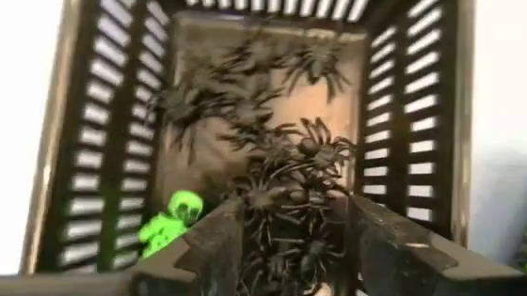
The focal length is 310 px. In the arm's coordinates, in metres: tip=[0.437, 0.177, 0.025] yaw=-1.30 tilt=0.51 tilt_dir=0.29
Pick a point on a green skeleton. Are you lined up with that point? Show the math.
Green skeleton: pixel (168, 225)
Spot straight below the gripper: (290, 213)
Gap right in the picture ≈ -0.050 m
Gap up in the picture ≈ -0.006 m
Picture right, in the arm's axes = (cos(yaw), sin(yaw)) = (cos(-1.30), sin(-1.30)) = (0.267, -0.964)
Picture up, in the arm's axes = (-sin(yaw), cos(yaw)) = (0.964, 0.267)
Move = gap right · picture right + gap up · picture up = -0.050 · (0.267, -0.964) + (-0.006) · (0.964, 0.267) = (-0.019, 0.047) m
Target = tip + move = (0.437, 0.177) + (-0.019, 0.047) = (0.418, 0.224) m
Distance to move = √((-0.019)² + 0.047²) = 0.051 m
Lined up (within 0.02 m)? 0.051 ≥ 0.02, so no
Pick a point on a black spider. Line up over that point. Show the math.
Black spider: pixel (315, 61)
Spot straight below the gripper: (290, 213)
Gap right in the picture ≈ 0.013 m
Gap up in the picture ≈ 0.070 m
Picture right, in the arm's axes = (cos(yaw), sin(yaw)) = (cos(-1.30), sin(-1.30)) = (0.267, -0.964)
Picture up, in the arm's axes = (-sin(yaw), cos(yaw)) = (0.964, 0.267)
Move = gap right · picture right + gap up · picture up = 0.013 · (0.267, -0.964) + 0.070 · (0.964, 0.267) = (0.071, 0.006) m
Target = tip + move = (0.437, 0.177) + (0.071, 0.006) = (0.508, 0.183) m
Distance to move = √(0.071² + 0.006²) = 0.071 m
Lined up before moving (within 0.02 m)? 0.071 ≥ 0.02, so no
